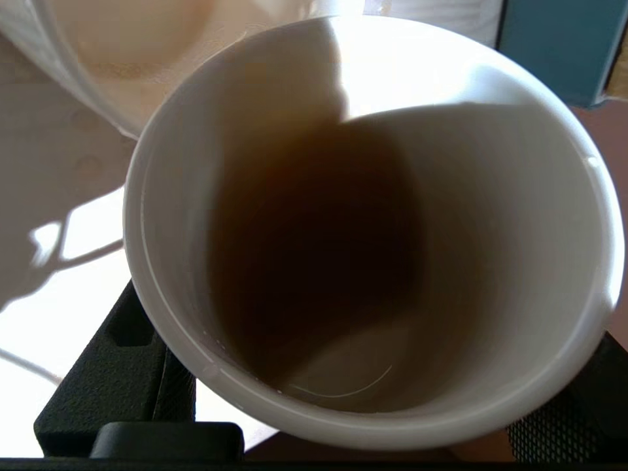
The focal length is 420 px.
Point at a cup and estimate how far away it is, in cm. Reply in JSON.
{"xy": [373, 218], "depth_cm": 11.4}
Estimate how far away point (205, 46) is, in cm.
20.3
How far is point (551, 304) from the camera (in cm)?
6.4
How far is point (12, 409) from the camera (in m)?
0.22
